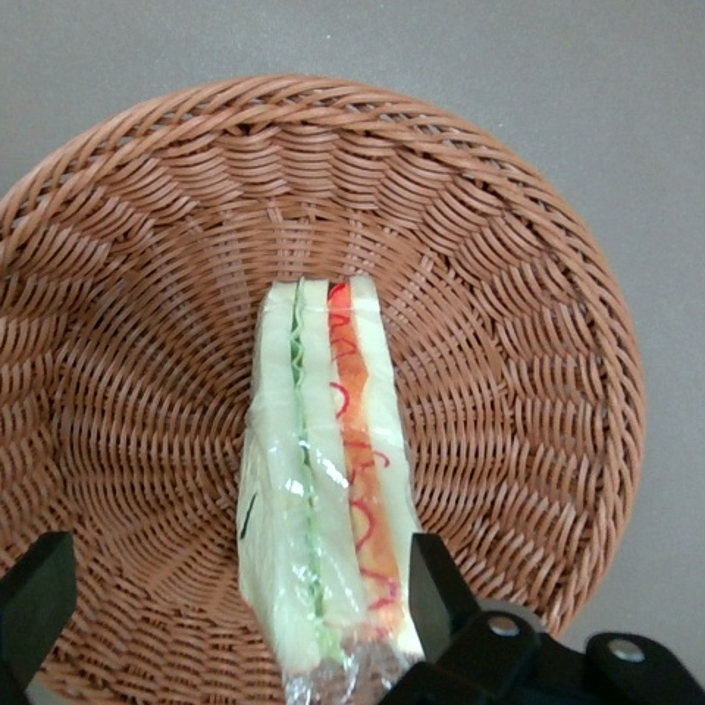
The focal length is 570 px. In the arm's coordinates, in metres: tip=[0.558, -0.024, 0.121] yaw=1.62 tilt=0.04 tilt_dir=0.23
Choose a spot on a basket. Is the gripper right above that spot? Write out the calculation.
Basket: at (84, 382)
Going straight down, the gripper lands at: (252, 491)
Offset right in the picture ≈ -0.080 m
Offset up in the picture ≈ 0.022 m
Picture right, in the arm's axes = (cos(yaw), sin(yaw)) = (cos(1.62), sin(1.62)) = (-0.049, 0.999)
Picture up, in the arm's axes = (-sin(yaw), cos(yaw)) = (-0.999, -0.049)
Move = offset right · picture right + offset up · picture up = -0.080 · (-0.049, 0.999) + 0.022 · (-0.999, -0.049) = (-0.018, -0.081) m
Goal = tip + move = (0.558, -0.024) + (-0.018, -0.081) = (0.540, -0.105) m
Length of the move = √((-0.018)² + (-0.081)²) = 0.083 m
Lined up (within 0.02 m)? 0.083 ≥ 0.02, so no
